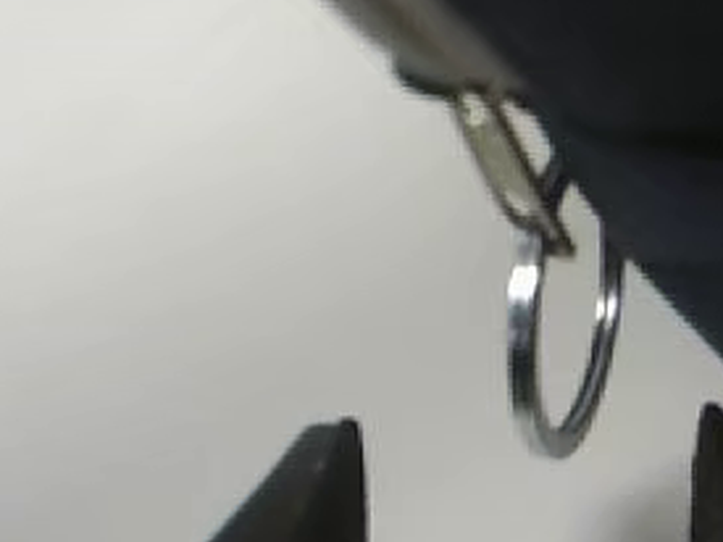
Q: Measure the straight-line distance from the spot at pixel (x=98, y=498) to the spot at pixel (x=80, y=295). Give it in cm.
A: 3.6
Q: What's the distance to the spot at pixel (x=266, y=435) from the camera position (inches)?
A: 7.8
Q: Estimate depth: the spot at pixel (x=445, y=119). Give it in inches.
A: 8.3
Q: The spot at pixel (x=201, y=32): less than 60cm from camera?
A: Yes.
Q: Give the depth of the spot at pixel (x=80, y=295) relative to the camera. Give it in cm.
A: 22.4
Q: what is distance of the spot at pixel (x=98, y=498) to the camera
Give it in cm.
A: 20.6
